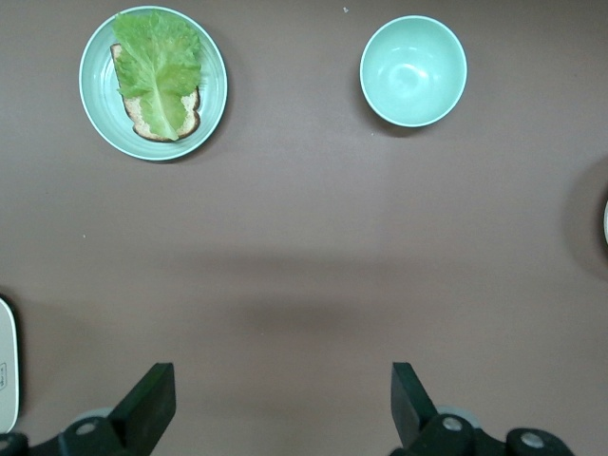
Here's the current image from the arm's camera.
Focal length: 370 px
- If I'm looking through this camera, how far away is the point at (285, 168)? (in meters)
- About 0.526 m from the camera.
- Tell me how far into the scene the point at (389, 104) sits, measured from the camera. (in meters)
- 0.500 m.
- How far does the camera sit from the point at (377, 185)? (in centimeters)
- Somewhere near 52.8 cm.
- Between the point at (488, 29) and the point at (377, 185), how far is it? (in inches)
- 10.2 in or so.
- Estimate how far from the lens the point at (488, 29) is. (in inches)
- Maybe 19.8 in.
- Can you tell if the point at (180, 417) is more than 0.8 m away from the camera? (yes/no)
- No.
